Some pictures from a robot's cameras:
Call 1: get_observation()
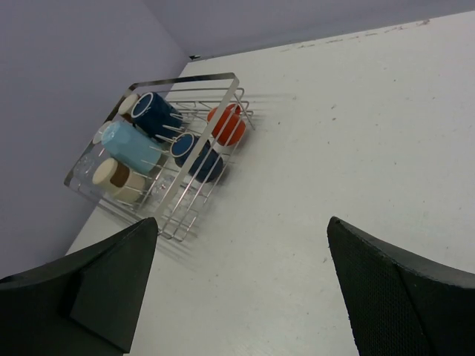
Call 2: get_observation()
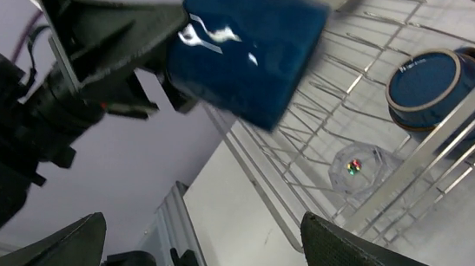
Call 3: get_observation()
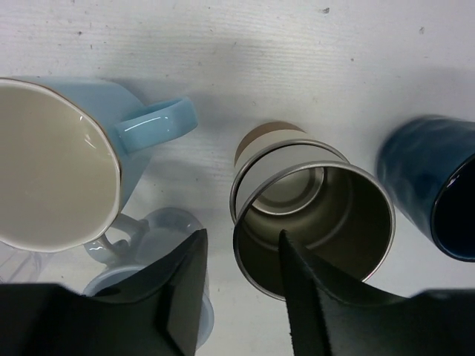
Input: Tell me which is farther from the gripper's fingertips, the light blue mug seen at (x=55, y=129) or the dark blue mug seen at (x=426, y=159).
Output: The dark blue mug
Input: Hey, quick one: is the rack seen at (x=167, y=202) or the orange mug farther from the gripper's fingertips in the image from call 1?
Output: The orange mug
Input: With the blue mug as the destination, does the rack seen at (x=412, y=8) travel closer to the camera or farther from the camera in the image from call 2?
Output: Closer
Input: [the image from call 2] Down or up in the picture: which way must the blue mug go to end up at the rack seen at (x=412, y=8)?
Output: Up
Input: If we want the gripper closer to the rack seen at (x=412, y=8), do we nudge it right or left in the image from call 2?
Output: Right
